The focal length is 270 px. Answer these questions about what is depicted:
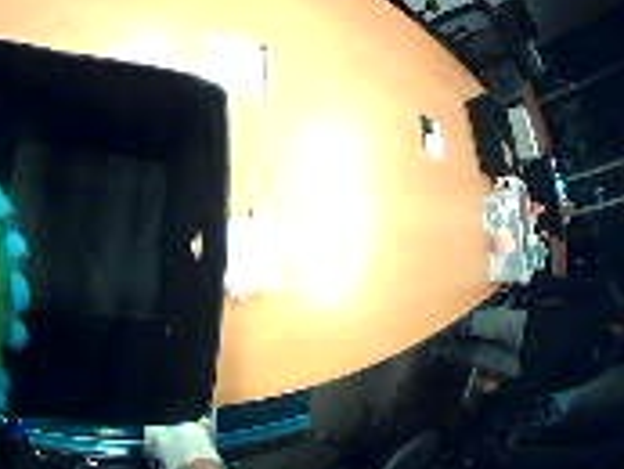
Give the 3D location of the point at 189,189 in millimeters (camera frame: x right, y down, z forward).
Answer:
(-139, -47, 283)

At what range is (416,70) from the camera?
0.960 meters

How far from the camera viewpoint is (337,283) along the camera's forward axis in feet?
2.092

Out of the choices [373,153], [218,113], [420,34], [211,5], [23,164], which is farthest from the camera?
[420,34]

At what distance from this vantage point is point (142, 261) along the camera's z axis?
0.384m

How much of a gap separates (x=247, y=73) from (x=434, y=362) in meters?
2.768

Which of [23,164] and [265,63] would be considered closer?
[23,164]

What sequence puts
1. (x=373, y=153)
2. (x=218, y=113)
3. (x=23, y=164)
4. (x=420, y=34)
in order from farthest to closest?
1. (x=420, y=34)
2. (x=373, y=153)
3. (x=23, y=164)
4. (x=218, y=113)

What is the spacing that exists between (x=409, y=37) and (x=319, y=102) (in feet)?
2.516

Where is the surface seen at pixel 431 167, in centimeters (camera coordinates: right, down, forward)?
(43.5, -21.8, 92.7)

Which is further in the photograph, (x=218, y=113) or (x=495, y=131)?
(x=495, y=131)

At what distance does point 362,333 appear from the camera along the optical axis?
0.688 meters

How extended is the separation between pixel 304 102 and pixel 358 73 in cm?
27.2

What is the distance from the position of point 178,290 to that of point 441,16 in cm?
193.1

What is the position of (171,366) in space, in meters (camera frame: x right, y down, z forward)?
(-0.136, 0.146, 0.251)

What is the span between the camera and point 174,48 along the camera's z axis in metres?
0.404

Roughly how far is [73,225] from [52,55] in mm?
297

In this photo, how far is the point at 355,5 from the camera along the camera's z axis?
77.0 cm

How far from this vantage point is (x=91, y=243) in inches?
13.17

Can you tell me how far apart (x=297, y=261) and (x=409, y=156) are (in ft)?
1.754

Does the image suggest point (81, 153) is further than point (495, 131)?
No

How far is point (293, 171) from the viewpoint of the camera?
573 millimetres

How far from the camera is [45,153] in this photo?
27.6 cm
